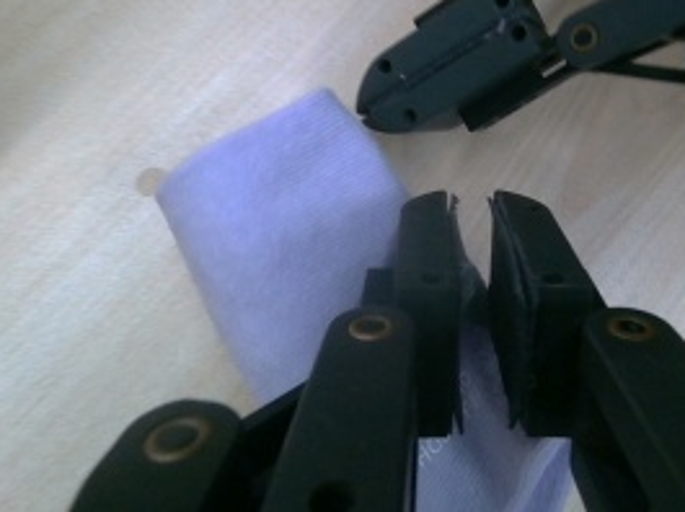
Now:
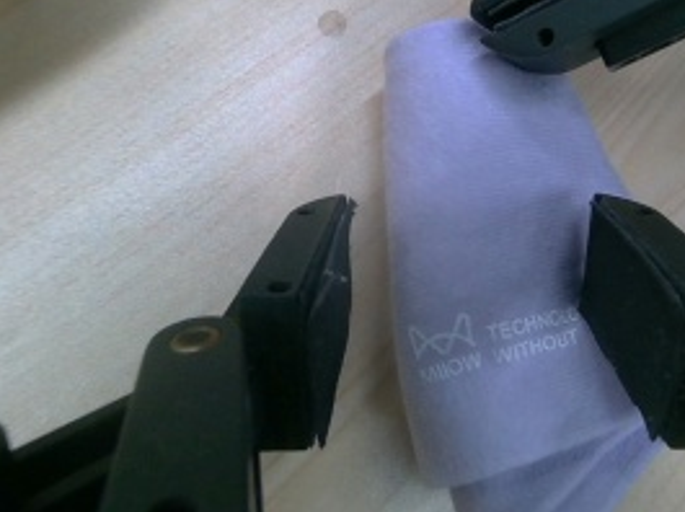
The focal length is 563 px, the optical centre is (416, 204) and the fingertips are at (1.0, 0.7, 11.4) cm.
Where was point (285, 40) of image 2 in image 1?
[101, 210]
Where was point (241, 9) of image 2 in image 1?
[47, 187]
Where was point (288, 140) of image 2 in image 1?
[120, 318]
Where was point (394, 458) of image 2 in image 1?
out of view
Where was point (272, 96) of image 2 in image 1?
[95, 275]
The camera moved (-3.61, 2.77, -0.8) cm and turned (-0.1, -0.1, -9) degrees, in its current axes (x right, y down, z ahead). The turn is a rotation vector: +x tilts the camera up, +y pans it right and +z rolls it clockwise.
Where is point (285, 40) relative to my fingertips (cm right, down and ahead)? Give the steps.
Same point in image 1: (101, 210)
Lens distortion: small
Corrected for the turn = (101, 210) rotated by (0.1, 0.1, 9) degrees = (105, 160)
Shift in x = 105 - 285 = -180 px
Pixels from centre = 105 - 416 = -311 px
Depth = (focal length * move right - pixels from centre * move ahead) / shift = (563 * (-3.61) - (-311) * (-0.8)) / (-180) = (-2032.43 - 248.8) / (-180) = -2281.23 / (-180) = 12.7 cm
Right of the camera = (x - centre x) * depth / focal length = (285 - 416) * 12.7 / 563 = -3.0 cm
Down from the camera = (y - centre y) * depth / focal length = (40 - 204) * 12.7 / 563 = -3.7 cm
From the fingertips = (right, down, depth) - fingertips = (-3.0, -3.7, 12.7) - (1.0, 0.7, 11.4) = (-4.0, -4.4, 1.3) cm
If I closed now, would that point be between the fingertips? no
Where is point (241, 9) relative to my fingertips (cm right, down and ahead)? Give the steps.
Same point in image 1: (47, 187)
Lens distortion: small
Corrected for the turn = (47, 187) rotated by (0.1, 0.1, 9) degrees = (56, 129)
Shift in x = 56 - 241 = -185 px
Pixels from centre = 56 - 416 = -360 px
Depth = (focal length * move right - pixels from centre * move ahead) / shift = (563 * (-3.61) - (-360) * (-0.8)) / (-185) = (-2032.43 - 288) / (-185) = -2320.43 / (-185) = 12.5 cm
Right of the camera = (x - centre x) * depth / focal length = (241 - 416) * 12.5 / 563 = -3.9 cm
Down from the camera = (y - centre y) * depth / focal length = (9 - 204) * 12.5 / 563 = -4.3 cm
From the fingertips = (right, down, depth) - fingertips = (-3.9, -4.3, 12.5) - (1.0, 0.7, 11.4) = (-4.9, -5.0, 1.1) cm
If I closed now, would that point be between the fingertips? no
